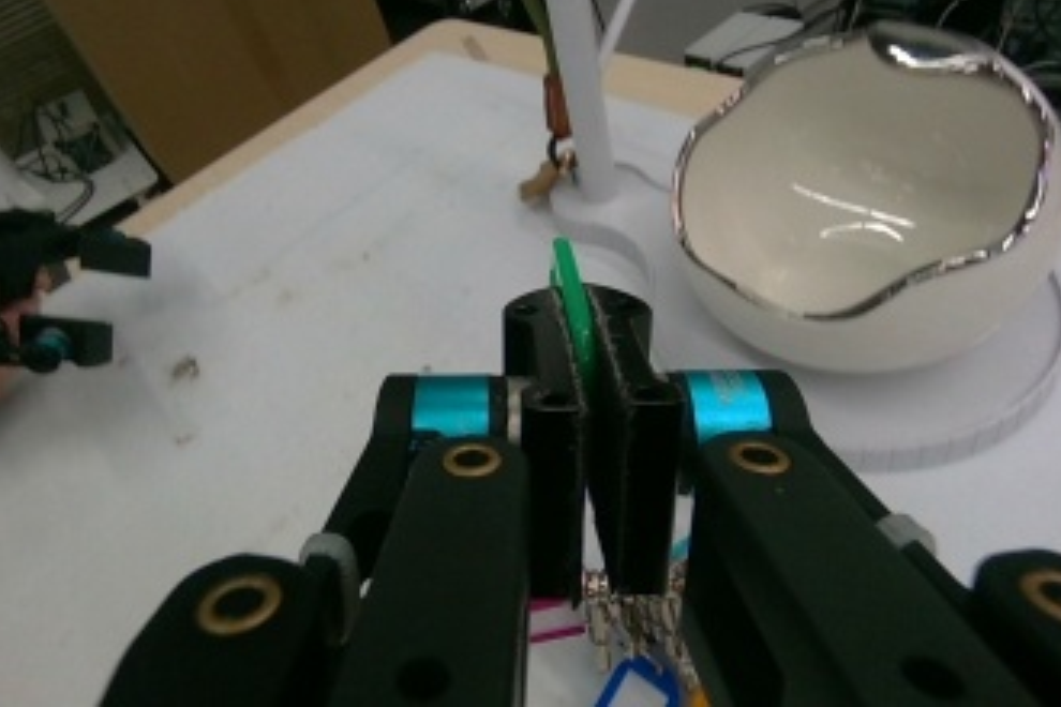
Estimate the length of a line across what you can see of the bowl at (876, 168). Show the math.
True size ≈ 12.7 cm
Opposite edges: (871, 27), (871, 371)
Apparent size = 371 − 27 = 344 px
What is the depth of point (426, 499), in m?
0.063
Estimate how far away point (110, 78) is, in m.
1.619
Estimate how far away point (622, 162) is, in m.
0.442
